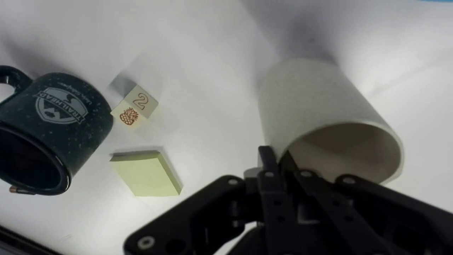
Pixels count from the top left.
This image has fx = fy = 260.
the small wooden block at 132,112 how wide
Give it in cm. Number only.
3.9
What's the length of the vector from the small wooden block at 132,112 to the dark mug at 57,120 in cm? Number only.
6.7
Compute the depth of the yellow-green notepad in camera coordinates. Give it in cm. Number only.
35.8
